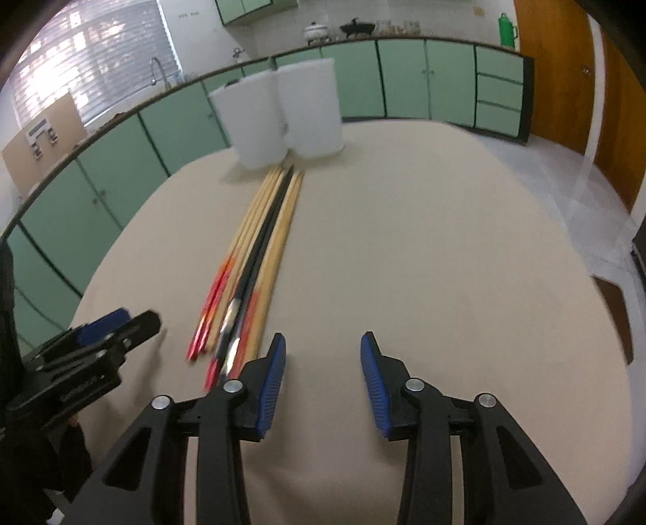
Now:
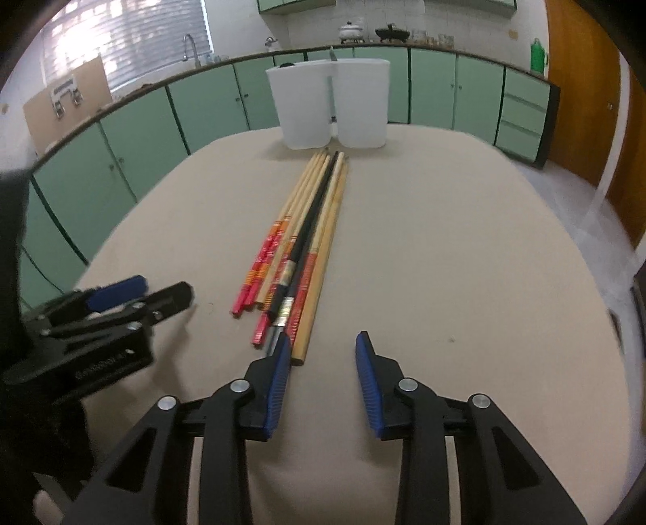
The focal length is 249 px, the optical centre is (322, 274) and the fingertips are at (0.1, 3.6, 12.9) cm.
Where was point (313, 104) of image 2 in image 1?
[262, 119]
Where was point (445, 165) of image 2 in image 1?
[408, 163]
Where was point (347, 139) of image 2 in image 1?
[304, 149]
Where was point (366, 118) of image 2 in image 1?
[318, 126]
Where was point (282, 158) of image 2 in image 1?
[240, 179]
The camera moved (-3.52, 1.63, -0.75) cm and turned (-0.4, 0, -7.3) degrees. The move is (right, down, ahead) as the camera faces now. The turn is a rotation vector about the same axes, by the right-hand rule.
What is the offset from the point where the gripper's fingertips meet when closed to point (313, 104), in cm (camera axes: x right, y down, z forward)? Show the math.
Match in image 1: (262, 119)
Lens distortion: too large to triangulate
Depth by eye ≈ 24.7 cm
Right of the camera ≈ -1.1 cm
Down from the camera ≈ -20.4 cm
Offset = (right, down, depth) - fingertips = (-1.1, -20.4, 24.7) - (0.1, 3.6, 12.9) = (-1.2, -24.0, 11.8) cm
Between the fingers? no
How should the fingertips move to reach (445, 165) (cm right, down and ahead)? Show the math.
Match in image 1: (408, 163)
Lens distortion: too large to triangulate
Depth by eye ≈ 24.1 cm
Right of the camera ≈ 14.1 cm
Down from the camera ≈ -12.5 cm
Offset = (right, down, depth) - fingertips = (14.1, -12.5, 24.1) - (0.1, 3.6, 12.9) = (14.0, -16.1, 11.2) cm
Between the fingers? no
